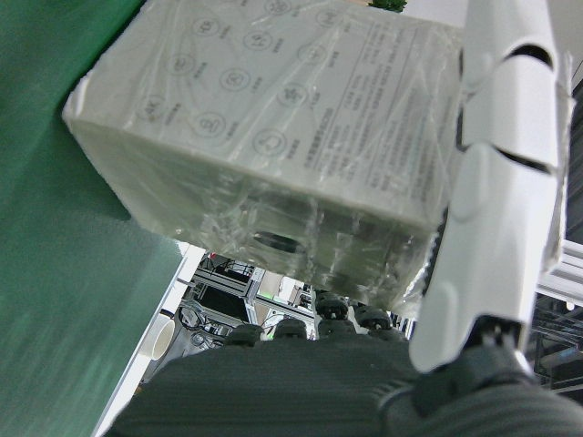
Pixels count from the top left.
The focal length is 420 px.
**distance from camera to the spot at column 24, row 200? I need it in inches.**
5.3 inches

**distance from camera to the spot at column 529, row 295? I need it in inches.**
2.9 inches

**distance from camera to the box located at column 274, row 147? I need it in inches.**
4.3 inches

